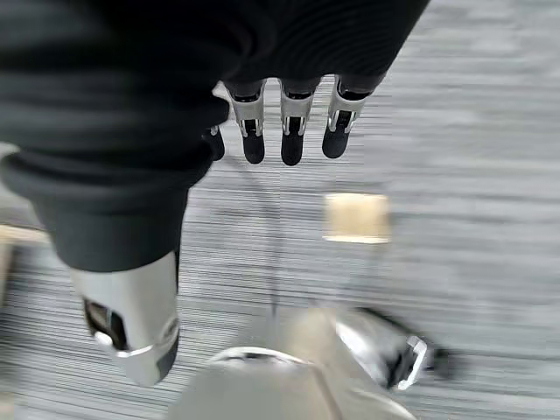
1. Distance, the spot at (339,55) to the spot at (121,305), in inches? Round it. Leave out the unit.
4
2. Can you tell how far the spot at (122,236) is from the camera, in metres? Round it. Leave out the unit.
0.06
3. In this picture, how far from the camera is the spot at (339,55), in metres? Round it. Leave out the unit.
0.08
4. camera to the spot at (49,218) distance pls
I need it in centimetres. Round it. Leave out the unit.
6
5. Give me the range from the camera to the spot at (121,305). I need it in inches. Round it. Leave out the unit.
3
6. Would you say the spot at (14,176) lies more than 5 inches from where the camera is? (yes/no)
no
